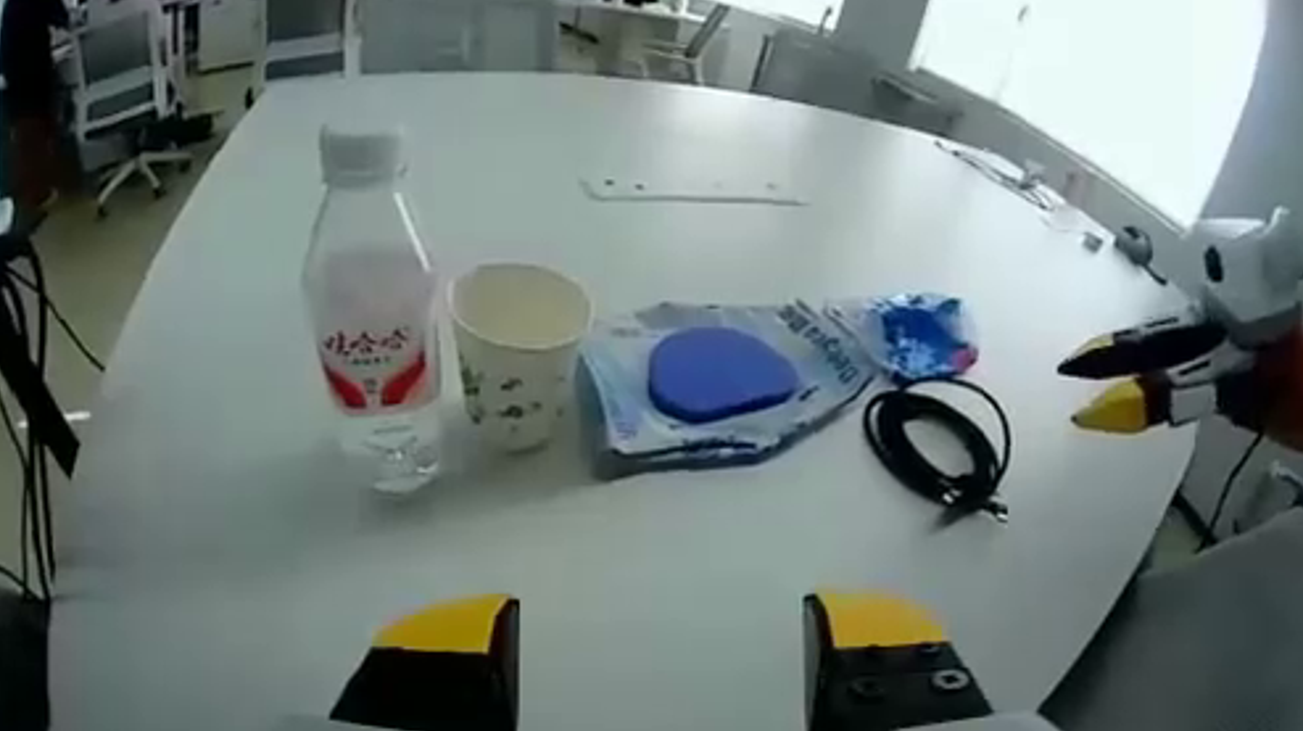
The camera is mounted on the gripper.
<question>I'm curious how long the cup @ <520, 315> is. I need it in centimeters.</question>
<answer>9.7 centimeters</answer>
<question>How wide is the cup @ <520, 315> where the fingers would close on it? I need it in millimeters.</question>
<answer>55 millimeters</answer>
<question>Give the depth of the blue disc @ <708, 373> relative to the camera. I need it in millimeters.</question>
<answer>362 millimeters</answer>
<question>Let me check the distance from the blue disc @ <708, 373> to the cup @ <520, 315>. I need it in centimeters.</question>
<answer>13.2 centimeters</answer>
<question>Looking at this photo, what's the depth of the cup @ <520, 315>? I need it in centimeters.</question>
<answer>28.7 centimeters</answer>
